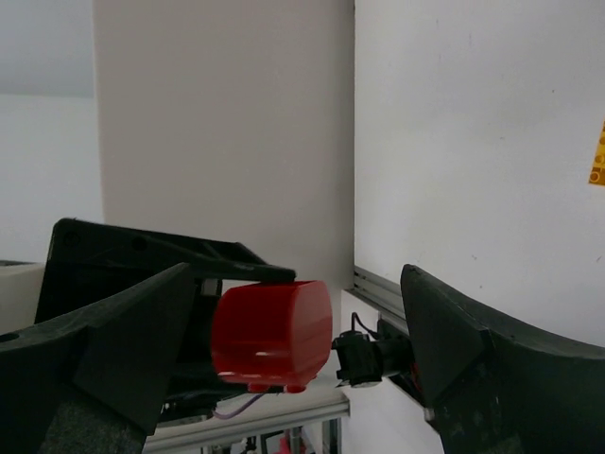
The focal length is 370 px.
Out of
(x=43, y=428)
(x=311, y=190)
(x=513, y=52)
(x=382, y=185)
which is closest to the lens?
(x=43, y=428)

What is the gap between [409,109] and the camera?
641 millimetres

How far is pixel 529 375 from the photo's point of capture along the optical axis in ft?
0.202

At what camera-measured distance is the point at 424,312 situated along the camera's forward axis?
0.118 meters

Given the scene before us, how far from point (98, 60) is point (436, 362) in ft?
2.888

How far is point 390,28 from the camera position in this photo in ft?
2.271

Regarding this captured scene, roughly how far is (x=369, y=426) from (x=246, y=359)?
81.6 centimetres

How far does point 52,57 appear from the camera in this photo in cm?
166.1

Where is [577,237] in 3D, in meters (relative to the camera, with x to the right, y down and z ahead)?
(0.268, 0.014, 0.369)

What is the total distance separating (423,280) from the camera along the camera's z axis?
0.122 meters

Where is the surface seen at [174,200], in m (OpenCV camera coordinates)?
(-0.299, -0.051, 0.812)

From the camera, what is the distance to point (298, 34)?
2.824ft

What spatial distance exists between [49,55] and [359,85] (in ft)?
5.207

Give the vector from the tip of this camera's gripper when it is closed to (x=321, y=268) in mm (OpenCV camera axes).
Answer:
(33, 89, 768)

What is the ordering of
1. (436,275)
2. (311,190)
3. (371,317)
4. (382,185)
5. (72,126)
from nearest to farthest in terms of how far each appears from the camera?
(436,275) < (382,185) < (371,317) < (311,190) < (72,126)

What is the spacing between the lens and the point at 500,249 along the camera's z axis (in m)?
0.461

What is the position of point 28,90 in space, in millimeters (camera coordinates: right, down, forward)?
(-1433, -680, 1863)

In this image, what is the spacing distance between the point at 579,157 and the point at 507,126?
0.101m

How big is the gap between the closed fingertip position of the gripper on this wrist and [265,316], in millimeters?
22

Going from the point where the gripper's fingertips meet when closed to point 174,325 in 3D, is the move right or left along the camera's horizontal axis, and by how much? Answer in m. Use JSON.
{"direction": "left", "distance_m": 0.041}

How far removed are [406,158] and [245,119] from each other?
1.273 feet

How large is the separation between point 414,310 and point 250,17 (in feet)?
2.868

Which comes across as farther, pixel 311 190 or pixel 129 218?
pixel 311 190

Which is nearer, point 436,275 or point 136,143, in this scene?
point 436,275

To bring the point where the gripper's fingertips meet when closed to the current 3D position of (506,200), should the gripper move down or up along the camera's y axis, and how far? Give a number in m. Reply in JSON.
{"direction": "up", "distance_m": 0.048}

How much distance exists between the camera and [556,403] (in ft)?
0.184

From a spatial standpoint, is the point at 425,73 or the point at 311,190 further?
the point at 311,190
